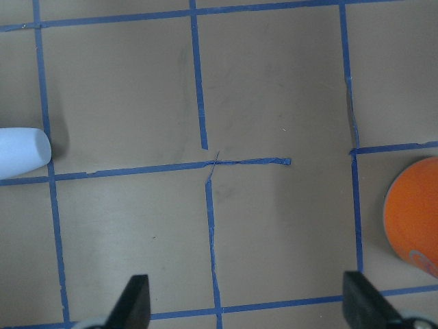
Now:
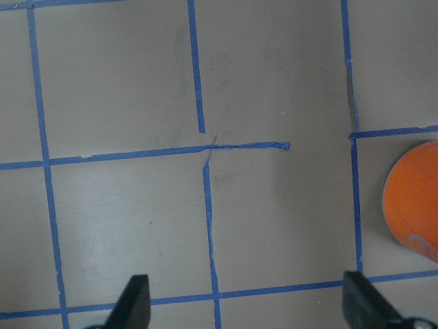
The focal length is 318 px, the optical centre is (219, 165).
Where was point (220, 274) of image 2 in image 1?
[222, 289]
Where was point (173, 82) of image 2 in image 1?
[176, 100]
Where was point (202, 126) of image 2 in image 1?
[204, 142]
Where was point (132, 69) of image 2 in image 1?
[136, 87]
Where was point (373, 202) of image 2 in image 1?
[374, 217]
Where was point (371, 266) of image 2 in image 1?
[373, 281]
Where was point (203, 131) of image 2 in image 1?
[206, 148]
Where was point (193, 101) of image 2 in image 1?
[196, 118]
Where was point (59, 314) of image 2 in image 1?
[63, 328]
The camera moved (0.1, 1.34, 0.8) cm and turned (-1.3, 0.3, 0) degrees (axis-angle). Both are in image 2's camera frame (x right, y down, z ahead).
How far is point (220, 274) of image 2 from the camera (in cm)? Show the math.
In image 1: (222, 289)
Lens distortion: small
Without the rotation = (222, 289) rotated by (1.3, -0.3, 0) degrees = (220, 281)
Disparity in y = 281 - 274 = 7 px, too small to triangulate
Depth by eye ≈ 51.1 cm
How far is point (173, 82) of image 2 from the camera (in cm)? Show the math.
In image 1: (176, 100)
Lens distortion: small
Without the rotation = (176, 100) rotated by (1.3, -0.3, 0) degrees = (174, 92)
Disparity in y = 92 - 82 = 10 px
Pixels from centre = 92 - 165 = -73 px
Depth = (focal length × move down - pixels from centre × move ahead) / disparity = (318 × 1.34 - (-73) × 0.8) / 10 = (426.12 - (-58.4)) / 10 = 484.52 / 10 = 48.5 cm
